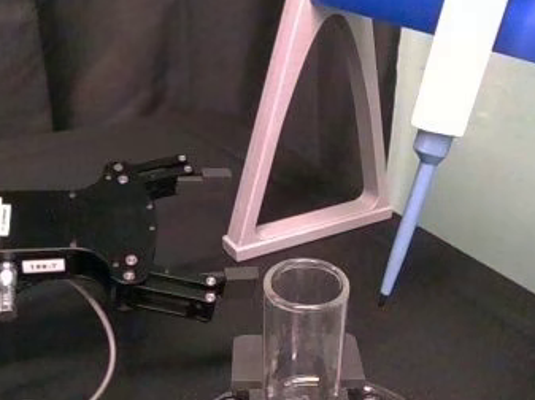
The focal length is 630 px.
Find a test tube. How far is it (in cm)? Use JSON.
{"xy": [305, 289], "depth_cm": 14.0}
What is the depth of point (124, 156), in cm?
70.2
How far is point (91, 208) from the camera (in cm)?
34.3
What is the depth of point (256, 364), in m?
0.15
